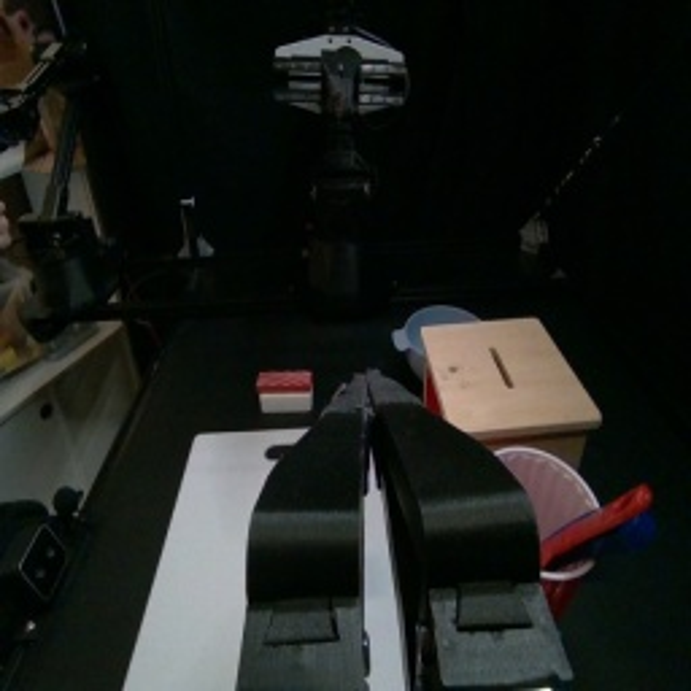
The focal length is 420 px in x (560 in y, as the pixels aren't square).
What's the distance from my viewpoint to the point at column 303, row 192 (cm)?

92.9

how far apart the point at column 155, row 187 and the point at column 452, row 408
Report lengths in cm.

77.6

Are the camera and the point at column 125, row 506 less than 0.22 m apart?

no

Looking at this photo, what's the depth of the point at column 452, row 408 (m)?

0.423

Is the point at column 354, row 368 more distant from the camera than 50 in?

no

